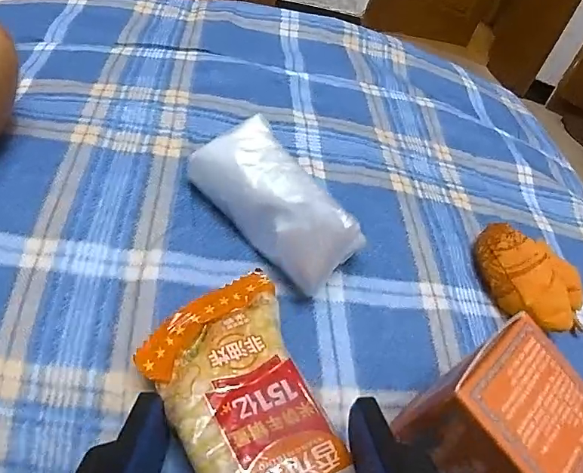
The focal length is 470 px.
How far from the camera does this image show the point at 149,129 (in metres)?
0.201

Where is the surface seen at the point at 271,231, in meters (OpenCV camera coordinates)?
(-0.007, -0.002, 0.159)

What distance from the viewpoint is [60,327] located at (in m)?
0.128

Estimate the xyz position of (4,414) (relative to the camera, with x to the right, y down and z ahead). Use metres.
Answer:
(-0.080, 0.048, 0.104)

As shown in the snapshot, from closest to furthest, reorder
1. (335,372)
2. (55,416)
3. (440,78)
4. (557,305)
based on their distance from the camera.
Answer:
(55,416), (335,372), (557,305), (440,78)

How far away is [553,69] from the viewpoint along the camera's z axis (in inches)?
79.09

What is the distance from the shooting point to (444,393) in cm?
10.9

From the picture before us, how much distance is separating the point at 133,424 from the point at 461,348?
0.126 metres

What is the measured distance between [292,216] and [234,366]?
0.059 metres

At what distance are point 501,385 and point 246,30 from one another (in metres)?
0.273

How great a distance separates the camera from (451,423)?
10.5 cm

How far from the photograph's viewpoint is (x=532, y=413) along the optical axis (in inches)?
4.07

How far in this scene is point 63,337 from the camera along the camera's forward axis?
12.6cm

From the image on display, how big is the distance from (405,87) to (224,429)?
26.2 cm

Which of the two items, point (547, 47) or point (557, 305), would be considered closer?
point (557, 305)

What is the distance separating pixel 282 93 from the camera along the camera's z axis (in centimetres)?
25.0

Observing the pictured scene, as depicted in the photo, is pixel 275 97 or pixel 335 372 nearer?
pixel 335 372

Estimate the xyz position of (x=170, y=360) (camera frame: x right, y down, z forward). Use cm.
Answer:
(-3.3, 3.3, 12.0)

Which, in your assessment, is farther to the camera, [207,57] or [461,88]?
[461,88]

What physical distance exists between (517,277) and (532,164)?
0.151 meters

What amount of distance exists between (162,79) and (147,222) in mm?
103

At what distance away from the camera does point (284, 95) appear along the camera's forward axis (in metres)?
0.250

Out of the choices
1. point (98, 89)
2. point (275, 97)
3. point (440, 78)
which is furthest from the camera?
point (440, 78)
